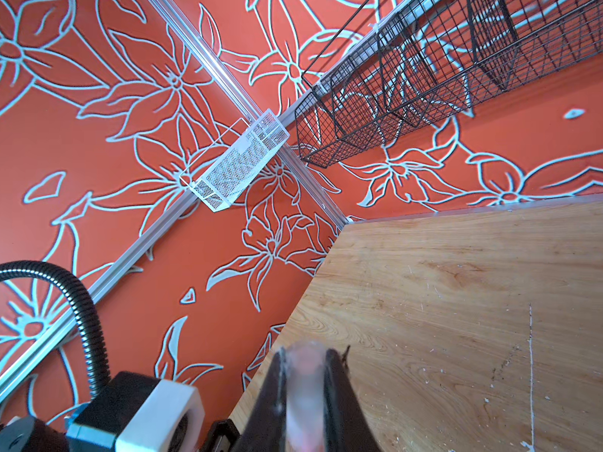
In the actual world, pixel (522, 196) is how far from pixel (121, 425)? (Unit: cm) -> 65.2 centimeters
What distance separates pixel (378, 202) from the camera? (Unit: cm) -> 75.8 centimeters
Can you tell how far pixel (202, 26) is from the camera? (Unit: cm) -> 66.3 centimeters
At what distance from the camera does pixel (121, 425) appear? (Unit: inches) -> 4.5 inches
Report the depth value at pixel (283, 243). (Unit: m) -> 0.822 meters
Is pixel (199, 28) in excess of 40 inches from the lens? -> no
